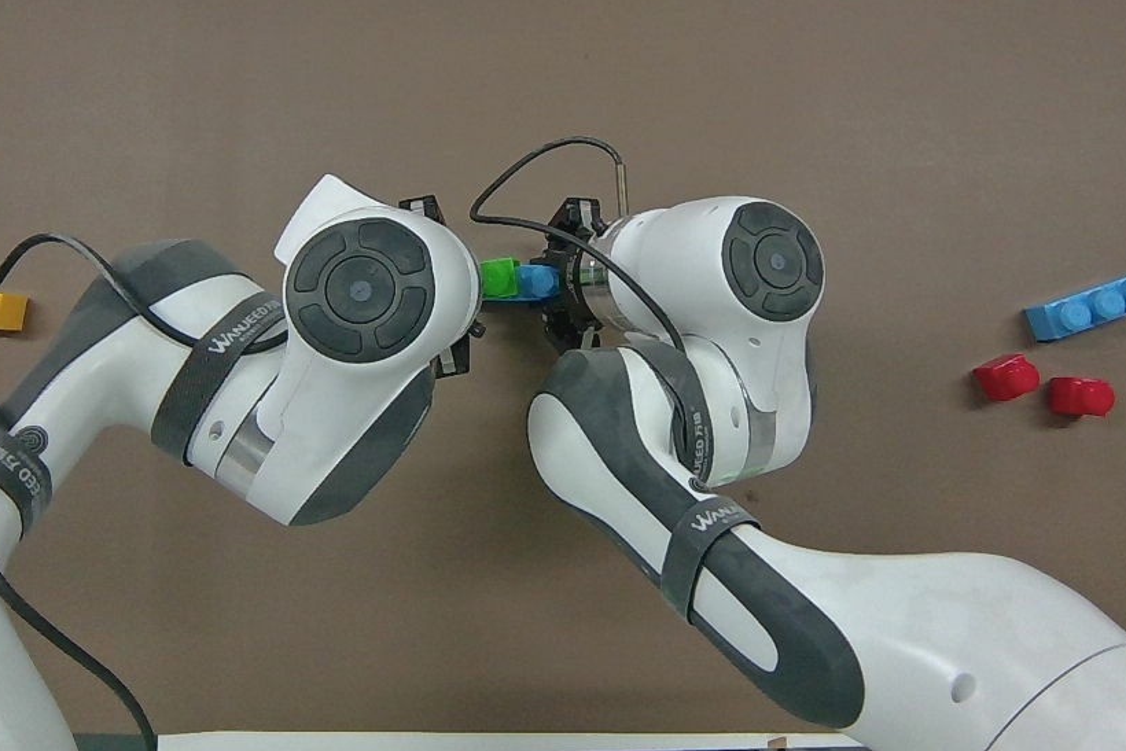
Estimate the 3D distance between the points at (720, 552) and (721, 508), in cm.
2.6
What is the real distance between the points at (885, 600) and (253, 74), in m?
0.717
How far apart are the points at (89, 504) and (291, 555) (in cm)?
18.4
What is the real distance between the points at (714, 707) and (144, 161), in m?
0.706
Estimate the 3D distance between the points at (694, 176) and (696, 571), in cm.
47.2
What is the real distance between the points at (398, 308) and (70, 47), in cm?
62.9
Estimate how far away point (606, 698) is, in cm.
81.3
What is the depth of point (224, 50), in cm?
87.9
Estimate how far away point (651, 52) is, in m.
0.880
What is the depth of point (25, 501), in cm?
41.8
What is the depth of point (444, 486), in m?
0.838
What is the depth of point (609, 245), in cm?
64.0
